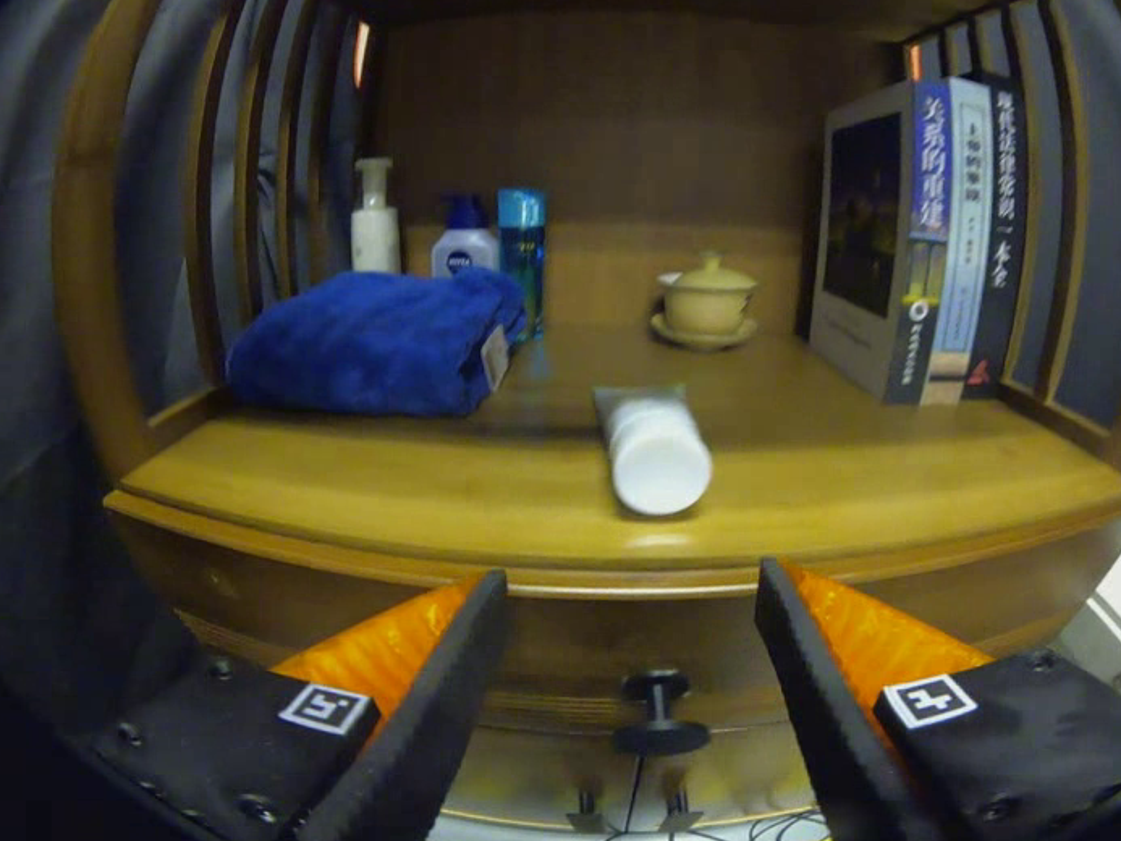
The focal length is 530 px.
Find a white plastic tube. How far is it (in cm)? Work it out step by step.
Location: (655, 448)
Endpoints: (606, 458), (702, 438)
Apparent span = √((702 − 606)² + (458 − 438)²) = 98 px
Actual span ≈ 3.7 cm
Distance from the camera = focal length × actual span ÷ apparent span = 530 × 3.7 ÷ 98 = 20.0 cm
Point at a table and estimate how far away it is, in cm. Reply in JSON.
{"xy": [848, 494], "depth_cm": 21.8}
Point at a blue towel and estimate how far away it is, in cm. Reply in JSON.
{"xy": [374, 342], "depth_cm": 26.9}
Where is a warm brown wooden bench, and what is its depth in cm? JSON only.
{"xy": [364, 494], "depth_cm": 20.6}
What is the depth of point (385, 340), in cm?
27.0
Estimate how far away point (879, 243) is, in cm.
33.1
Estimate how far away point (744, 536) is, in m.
0.19
